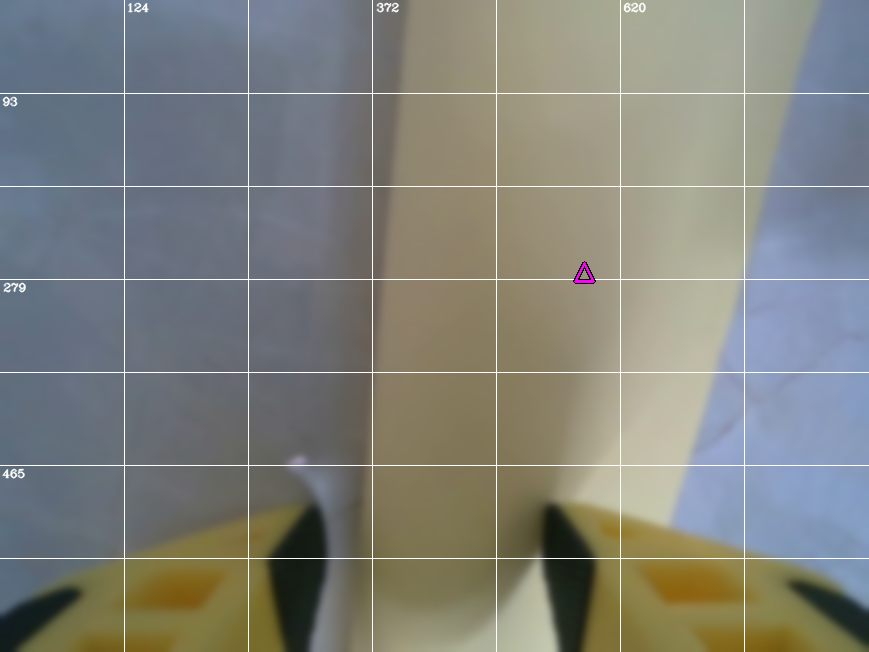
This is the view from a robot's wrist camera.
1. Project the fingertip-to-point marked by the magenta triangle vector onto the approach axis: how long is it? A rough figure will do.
0.02 m.
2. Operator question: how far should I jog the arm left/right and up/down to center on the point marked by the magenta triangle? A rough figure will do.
Right 0.03 m, up 0.04 m.
